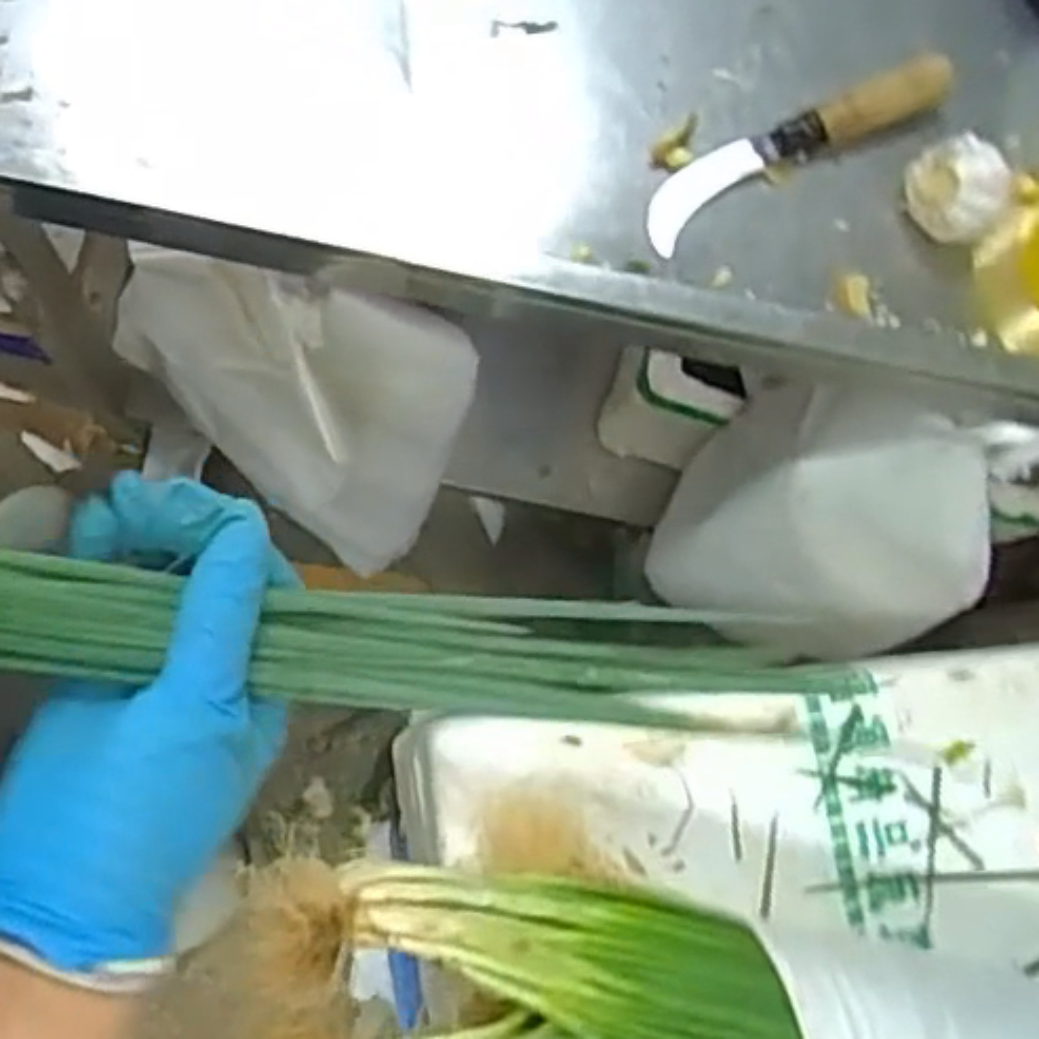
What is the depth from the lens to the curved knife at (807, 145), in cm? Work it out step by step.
Edges: (646, 228), (948, 58)
Physical span across the line of sight ≈ 18.1 cm
Span in pixels = sqrt((948 - 646)^2 + (228 - 58)^2) = 347 px
Focal length ≈ 1190 px
Depth = focal length * physical span / span in pixels = 1190 * 18.1 / 347 = 62.1 cm
